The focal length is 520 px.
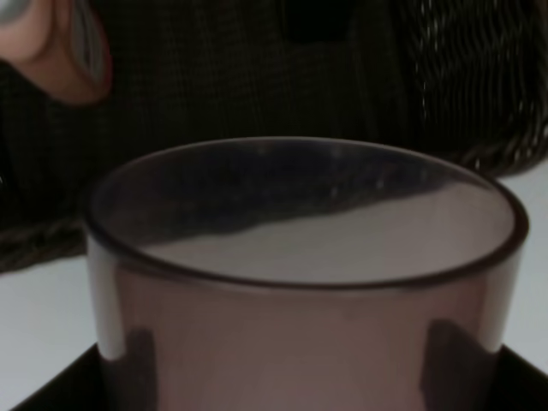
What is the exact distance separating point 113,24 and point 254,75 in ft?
0.26

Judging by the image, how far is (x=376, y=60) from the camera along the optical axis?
287 mm

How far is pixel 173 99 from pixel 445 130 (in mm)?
149

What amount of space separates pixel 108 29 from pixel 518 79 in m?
0.22

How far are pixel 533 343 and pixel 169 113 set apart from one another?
23.3 cm

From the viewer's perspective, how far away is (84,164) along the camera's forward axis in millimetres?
276

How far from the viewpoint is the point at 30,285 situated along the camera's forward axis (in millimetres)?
277

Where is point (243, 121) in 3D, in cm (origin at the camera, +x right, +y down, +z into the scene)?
(-1.6, -4.3, 28.2)

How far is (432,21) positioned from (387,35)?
26 mm

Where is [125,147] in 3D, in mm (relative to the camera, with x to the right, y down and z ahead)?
(-78, -29, 278)

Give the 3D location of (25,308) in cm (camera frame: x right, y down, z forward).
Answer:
(-13.0, 5.6, 27.6)

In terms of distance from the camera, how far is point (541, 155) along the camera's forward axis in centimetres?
28.2

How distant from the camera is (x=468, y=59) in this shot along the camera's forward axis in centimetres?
28.8

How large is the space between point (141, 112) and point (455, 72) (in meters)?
0.17

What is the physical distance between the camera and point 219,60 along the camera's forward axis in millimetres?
283

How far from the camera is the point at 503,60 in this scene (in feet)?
0.94

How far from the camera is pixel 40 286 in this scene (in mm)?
277

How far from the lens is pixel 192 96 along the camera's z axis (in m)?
0.28
